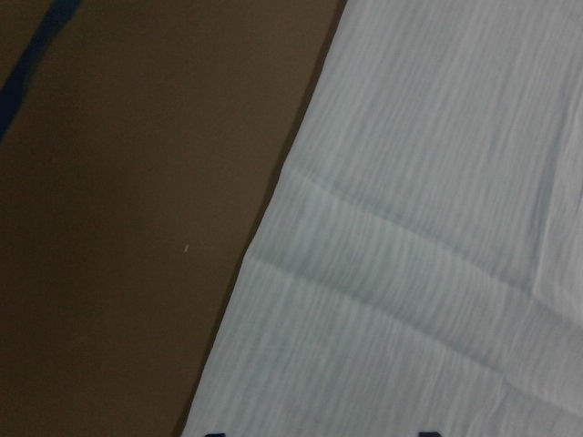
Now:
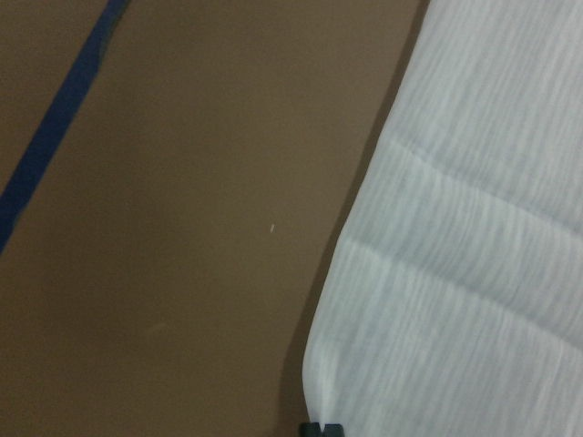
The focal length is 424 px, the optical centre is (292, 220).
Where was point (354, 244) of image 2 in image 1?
[258, 262]
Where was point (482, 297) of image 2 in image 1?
[374, 308]
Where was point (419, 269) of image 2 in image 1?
[318, 283]
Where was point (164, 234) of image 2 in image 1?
[82, 255]
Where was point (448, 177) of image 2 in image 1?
[344, 203]
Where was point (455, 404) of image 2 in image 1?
[349, 403]
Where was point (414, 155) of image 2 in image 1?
[313, 183]
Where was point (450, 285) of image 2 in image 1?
[345, 298]
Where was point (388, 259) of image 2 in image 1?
[290, 275]
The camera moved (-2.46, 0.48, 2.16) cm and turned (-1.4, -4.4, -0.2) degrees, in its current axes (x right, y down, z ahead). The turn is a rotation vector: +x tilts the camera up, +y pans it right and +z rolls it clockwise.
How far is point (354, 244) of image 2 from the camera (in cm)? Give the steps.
In image 1: (258, 262)
Lens distortion: small
Without the rotation = (258, 262) rotated by (1.4, 4.4, 0.2) degrees = (291, 251)
Shift in x = 291 - 354 = -63 px
Pixels from centre = 291 - 292 = -1 px
Depth = (focal length × move right - pixels from centre × move ahead) / shift = (424 × (-2.46) - (-1) × 2.16) / (-63) = (-1043.04 - (-2.16)) / (-63) = -1040.88 / (-63) = 16.5 cm
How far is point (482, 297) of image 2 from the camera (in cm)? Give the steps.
In image 1: (374, 308)
Lens distortion: small
Without the rotation = (374, 308) rotated by (1.4, 4.4, 0.2) degrees = (408, 299)
Shift in x = 408 - 482 = -74 px
Pixels from centre = 408 - 292 = 116 px
Depth = (focal length × move right - pixels from centre × move ahead) / shift = (424 × (-2.46) - 116 × 2.16) / (-74) = (-1043.04 - 250.56) / (-74) = -1293.6 / (-74) = 17.5 cm
